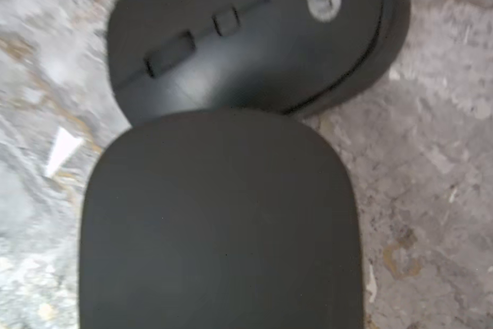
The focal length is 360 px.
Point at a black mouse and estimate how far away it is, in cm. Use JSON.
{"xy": [254, 10], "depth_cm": 10.0}
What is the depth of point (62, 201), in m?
0.137
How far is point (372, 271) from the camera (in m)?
0.132
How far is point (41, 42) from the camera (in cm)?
13.3
